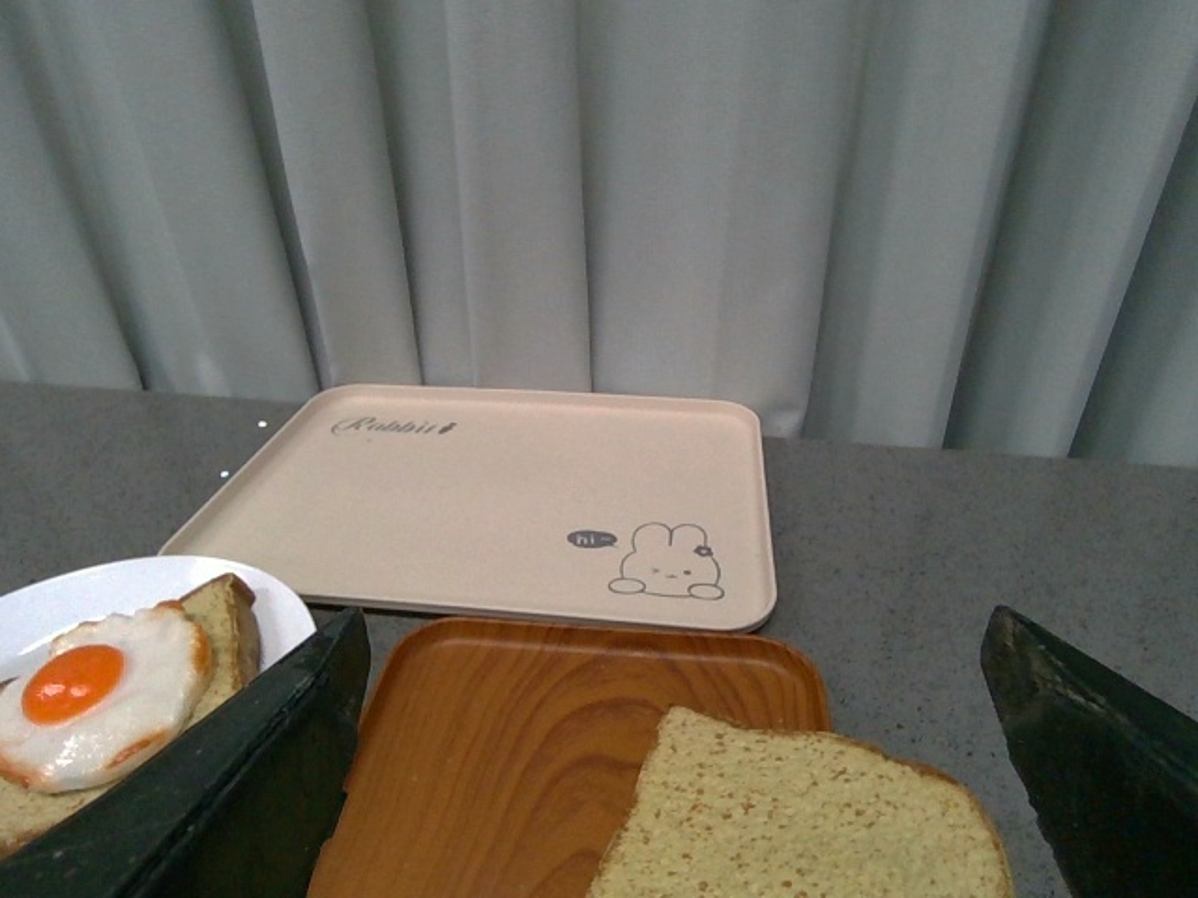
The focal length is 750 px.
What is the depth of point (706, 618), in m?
0.42
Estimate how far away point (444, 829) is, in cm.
31.4
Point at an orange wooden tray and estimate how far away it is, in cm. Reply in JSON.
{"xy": [510, 730], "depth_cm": 35.7}
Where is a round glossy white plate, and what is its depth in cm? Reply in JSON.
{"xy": [43, 608], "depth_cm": 40.0}
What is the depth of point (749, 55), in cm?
47.2
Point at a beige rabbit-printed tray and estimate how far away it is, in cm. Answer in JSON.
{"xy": [500, 504], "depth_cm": 51.6}
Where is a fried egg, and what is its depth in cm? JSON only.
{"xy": [122, 681], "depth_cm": 33.5}
